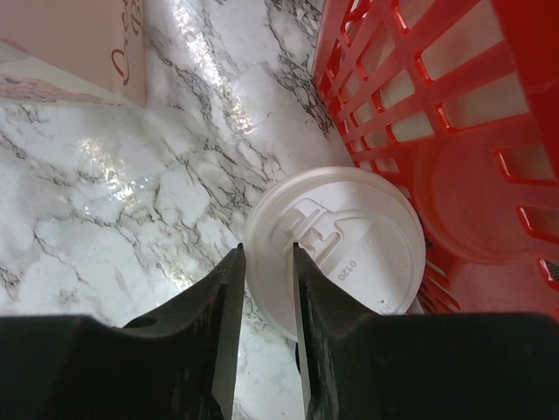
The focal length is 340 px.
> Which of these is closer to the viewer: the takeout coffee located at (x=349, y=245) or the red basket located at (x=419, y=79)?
The red basket.
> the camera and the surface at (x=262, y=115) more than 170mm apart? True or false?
True.
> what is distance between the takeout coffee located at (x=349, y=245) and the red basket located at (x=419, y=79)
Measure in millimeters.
Approx. 78mm.
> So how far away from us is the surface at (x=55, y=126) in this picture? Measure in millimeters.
Approx. 246mm.
